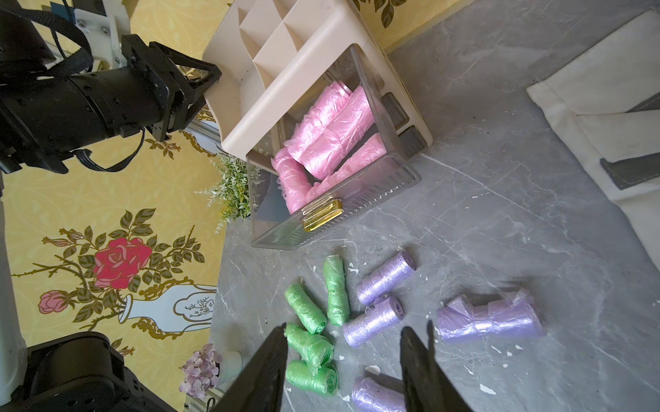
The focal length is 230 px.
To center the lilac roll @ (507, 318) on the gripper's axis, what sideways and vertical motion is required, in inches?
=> Right by 7.3 in and down by 5.0 in
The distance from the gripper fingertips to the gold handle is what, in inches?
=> Around 5.2 in
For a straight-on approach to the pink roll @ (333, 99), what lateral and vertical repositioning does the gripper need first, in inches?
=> Left by 0.2 in and up by 2.9 in
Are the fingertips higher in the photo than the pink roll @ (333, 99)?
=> No
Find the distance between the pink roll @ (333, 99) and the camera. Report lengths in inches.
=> Around 10.2 in
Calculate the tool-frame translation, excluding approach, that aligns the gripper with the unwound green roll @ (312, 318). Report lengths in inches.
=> Left by 1.8 in and down by 10.5 in
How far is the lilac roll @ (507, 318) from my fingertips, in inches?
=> Around 9.9 in
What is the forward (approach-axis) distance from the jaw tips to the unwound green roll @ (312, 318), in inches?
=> Around 9.0 in
